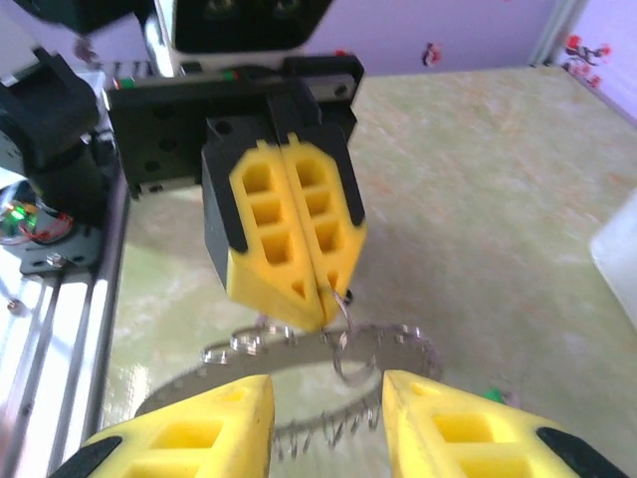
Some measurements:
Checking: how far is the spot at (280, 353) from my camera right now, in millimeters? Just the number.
124
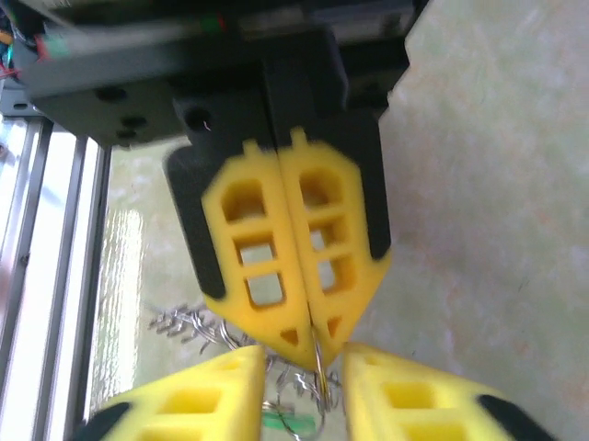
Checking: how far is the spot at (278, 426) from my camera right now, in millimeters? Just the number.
237
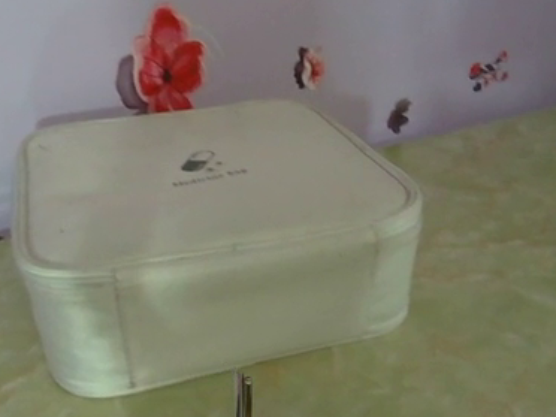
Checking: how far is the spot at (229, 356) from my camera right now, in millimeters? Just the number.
357
